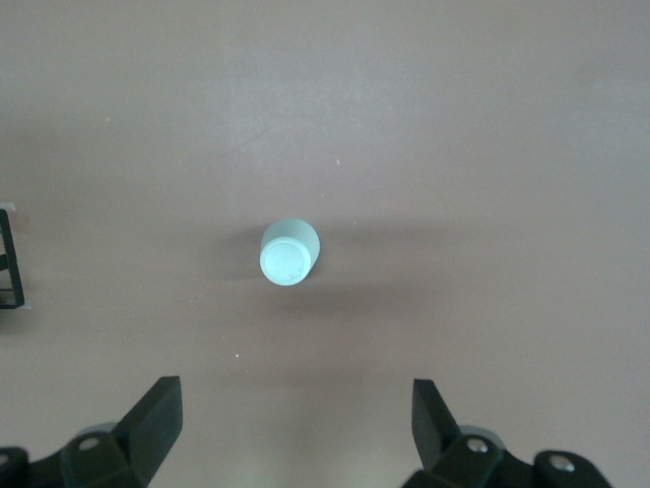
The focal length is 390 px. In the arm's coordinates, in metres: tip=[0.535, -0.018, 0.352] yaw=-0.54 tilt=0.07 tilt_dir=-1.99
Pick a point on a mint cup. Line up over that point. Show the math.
Mint cup: at (288, 254)
Spot straight below the gripper: (313, 249)
Offset right in the image ≈ -0.026 m
Offset up in the image ≈ -0.001 m
Image right, in the arm's axes = (cos(yaw), sin(yaw)) = (cos(-0.54), sin(-0.54)) = (0.858, -0.514)
Image up, in the arm's axes = (-sin(yaw), cos(yaw)) = (0.514, 0.858)
Move = offset right × image right + offset up × image up = -0.026 × (0.858, -0.514) + (-0.001) × (0.514, 0.858) = (-0.023, 0.013) m
Goal = tip + move = (0.535, -0.018) + (-0.023, 0.013) = (0.512, -0.005) m
Distance to move = √((-0.023)² + 0.013²) = 0.026 m
Lined up before moving (within 0.02 m)? 0.026 ≥ 0.02, so no
